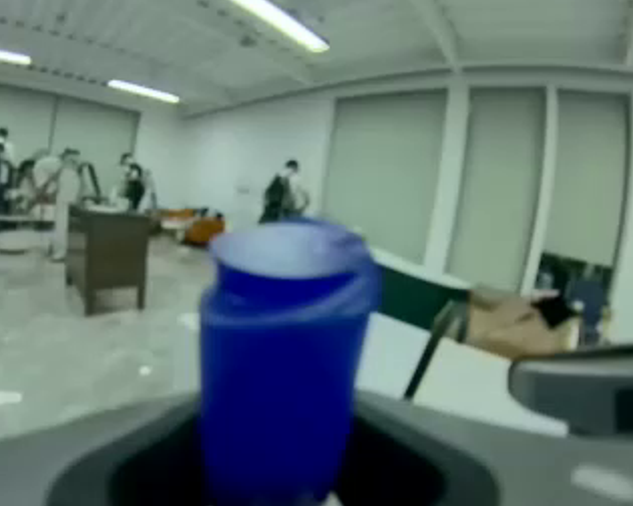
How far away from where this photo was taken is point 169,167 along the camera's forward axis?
5.342m

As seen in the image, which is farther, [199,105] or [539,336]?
[199,105]

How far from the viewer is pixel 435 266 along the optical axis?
3.177 meters

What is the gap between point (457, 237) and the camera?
10.305 ft

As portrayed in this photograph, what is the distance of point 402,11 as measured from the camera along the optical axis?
2286 millimetres

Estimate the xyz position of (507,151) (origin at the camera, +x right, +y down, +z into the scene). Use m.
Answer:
(1.947, -0.994, 2.791)

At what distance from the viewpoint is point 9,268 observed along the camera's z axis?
2012mm

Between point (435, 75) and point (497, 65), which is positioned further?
point (435, 75)

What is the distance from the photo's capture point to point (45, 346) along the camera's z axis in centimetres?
123.4

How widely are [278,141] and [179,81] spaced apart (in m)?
1.852

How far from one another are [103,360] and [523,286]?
11.054 ft

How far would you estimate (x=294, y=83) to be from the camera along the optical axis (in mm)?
3941

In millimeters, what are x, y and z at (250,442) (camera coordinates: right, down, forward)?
(-15, 48, 68)

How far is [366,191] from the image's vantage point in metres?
3.689

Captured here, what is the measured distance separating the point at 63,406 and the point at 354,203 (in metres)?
3.479

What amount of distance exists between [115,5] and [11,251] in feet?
9.952

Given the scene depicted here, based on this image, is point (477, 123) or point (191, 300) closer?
point (191, 300)

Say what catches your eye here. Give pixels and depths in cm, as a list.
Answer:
- blue bottle (278, 368): 6.4 cm
